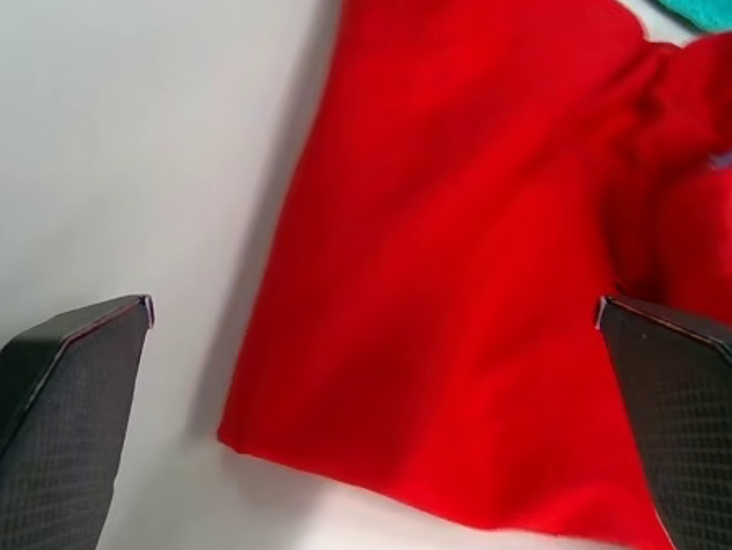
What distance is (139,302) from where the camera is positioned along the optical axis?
0.329 ft

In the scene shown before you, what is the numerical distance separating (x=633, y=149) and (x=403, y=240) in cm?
10.4

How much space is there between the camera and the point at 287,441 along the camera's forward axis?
124 mm

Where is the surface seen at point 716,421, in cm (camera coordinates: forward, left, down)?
(7.3, -3.9, 1.6)

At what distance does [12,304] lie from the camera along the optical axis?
4.33 inches

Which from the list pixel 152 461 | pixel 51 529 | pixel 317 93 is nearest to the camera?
pixel 51 529

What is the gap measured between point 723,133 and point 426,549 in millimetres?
174

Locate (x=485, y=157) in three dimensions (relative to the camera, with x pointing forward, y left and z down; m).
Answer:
(0.171, -0.032, -0.031)

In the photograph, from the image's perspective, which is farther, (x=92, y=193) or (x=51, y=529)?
(x=92, y=193)

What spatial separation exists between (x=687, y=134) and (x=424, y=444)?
0.482 feet

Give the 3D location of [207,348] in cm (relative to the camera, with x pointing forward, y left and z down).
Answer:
(12.4, 3.1, 1.4)

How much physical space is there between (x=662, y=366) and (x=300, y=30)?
12.7 cm

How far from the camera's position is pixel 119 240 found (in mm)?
124

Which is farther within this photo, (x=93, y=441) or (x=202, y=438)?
(x=202, y=438)

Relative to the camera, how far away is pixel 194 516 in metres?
0.112

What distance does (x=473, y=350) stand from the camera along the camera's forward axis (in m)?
0.144

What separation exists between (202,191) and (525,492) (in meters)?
0.095

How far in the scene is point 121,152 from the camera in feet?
0.432

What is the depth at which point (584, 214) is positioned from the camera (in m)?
0.188

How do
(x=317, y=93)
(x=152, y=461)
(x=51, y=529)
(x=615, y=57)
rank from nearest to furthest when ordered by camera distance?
(x=51, y=529), (x=152, y=461), (x=317, y=93), (x=615, y=57)

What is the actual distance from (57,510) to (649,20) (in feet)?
0.998

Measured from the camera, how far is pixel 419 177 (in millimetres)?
159

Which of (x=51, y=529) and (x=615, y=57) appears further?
(x=615, y=57)
